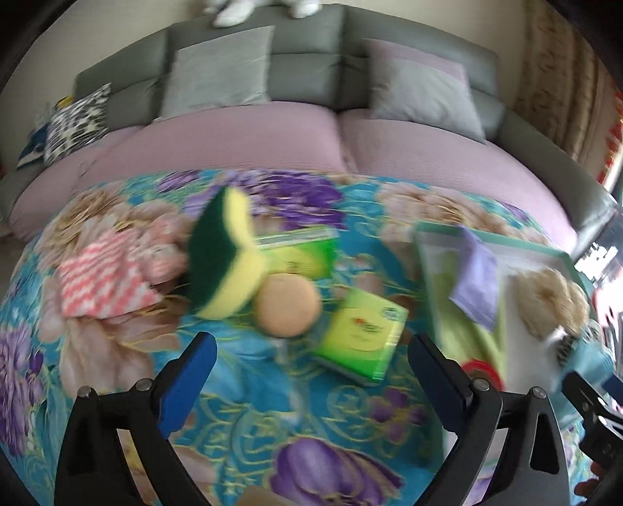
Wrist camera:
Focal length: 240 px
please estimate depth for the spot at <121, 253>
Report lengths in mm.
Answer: about 186 millimetres
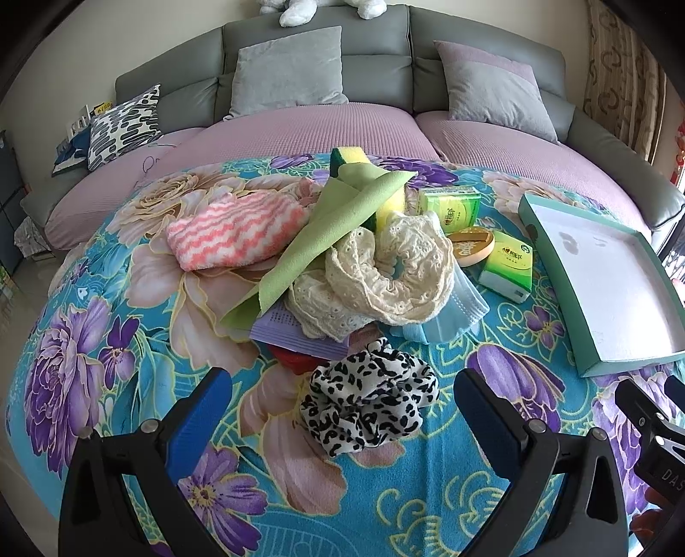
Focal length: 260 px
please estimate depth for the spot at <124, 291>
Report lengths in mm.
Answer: about 217 millimetres
